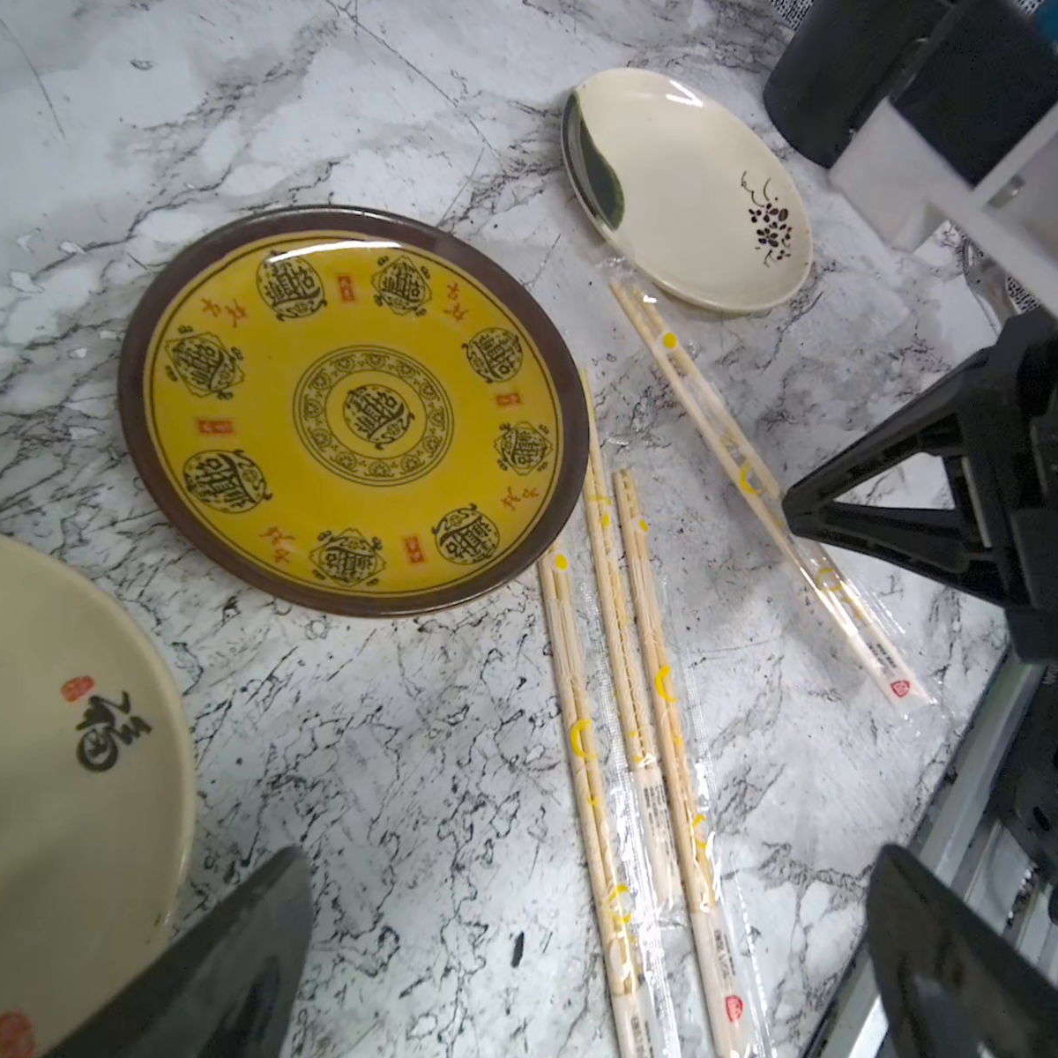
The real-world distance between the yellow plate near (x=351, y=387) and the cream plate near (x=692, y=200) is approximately 8.5in.
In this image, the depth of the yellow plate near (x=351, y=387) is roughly 8.2in.
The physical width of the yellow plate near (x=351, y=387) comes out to 5.7in.
